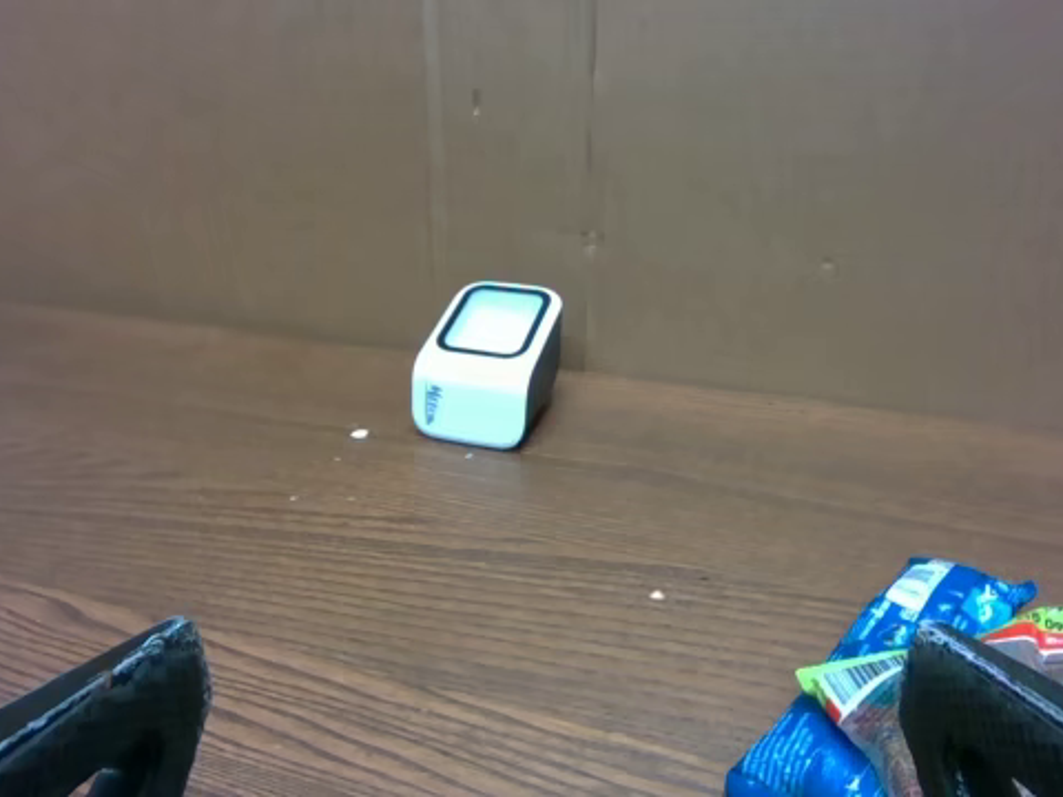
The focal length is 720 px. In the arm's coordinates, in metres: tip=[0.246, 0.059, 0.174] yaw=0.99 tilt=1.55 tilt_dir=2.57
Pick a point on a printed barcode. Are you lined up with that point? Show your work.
Printed barcode: pixel (869, 674)
Where the gripper would land if lowered vertically: below the picture
Gap right in the picture ≈ 0.122 m
Gap up in the picture ≈ 0.133 m
Picture right, in the arm's axes = (cos(yaw), sin(yaw)) = (cos(0.99), sin(0.99)) = (0.549, 0.836)
Picture up, in the arm's axes = (-sin(yaw), cos(yaw)) = (-0.836, 0.549)
Move = gap right × picture right + gap up × picture up = 0.122 × (0.549, 0.836) + 0.133 × (-0.836, 0.549) = (-0.044, 0.175) m
New position = tip + move = (0.246, 0.059) + (-0.044, 0.175) = (0.202, 0.234) m
Length of the move = √((-0.044)² + 0.175²) = 0.180 m
Lined up (within 0.02 m)? 0.180 ≥ 0.02, so no
